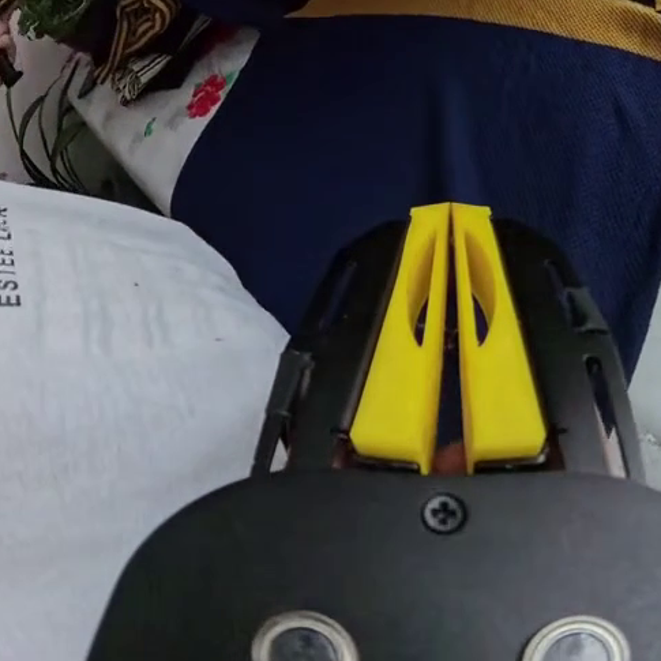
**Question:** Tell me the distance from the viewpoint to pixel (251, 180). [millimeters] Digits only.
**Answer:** 390

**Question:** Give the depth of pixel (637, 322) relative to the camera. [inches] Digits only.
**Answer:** 8.2

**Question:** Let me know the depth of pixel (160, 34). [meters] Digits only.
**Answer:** 0.441

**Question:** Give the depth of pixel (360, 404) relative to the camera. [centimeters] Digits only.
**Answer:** 7.4

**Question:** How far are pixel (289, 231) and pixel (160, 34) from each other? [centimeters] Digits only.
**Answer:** 40.7

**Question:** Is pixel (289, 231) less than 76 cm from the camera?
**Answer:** Yes

